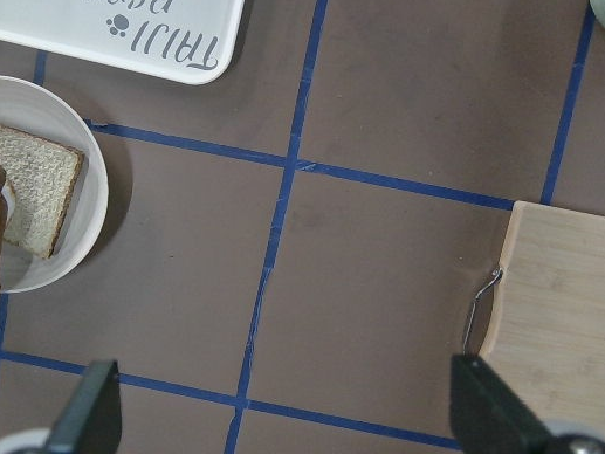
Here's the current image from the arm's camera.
Input: From the end effector's own viewpoint, up or down to point at the plate at pixel x=2, y=100?
Output: up
Input: Robot, how far forward along the approach axis is the plate at pixel x=2, y=100 from your fingertips? Use inches. A rough figure will do.
Output: 14 inches
